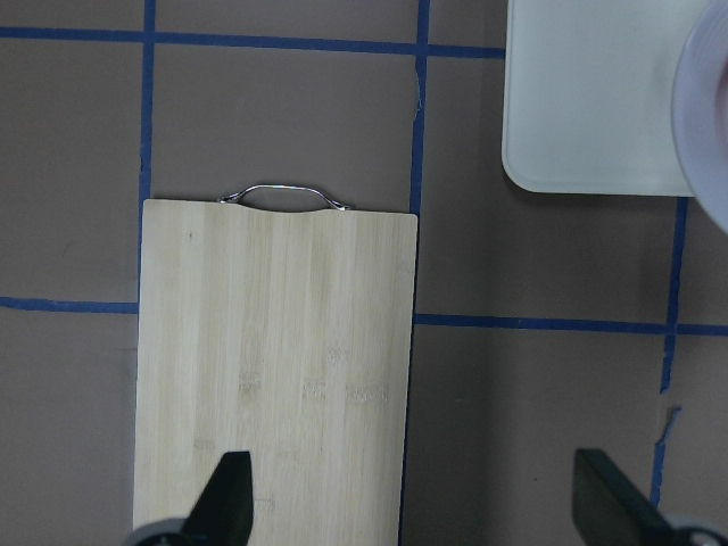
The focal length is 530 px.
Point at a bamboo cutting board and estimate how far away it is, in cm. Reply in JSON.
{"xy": [273, 364], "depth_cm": 47.5}
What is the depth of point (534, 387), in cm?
48.6
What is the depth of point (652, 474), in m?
0.49
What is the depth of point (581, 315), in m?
0.48
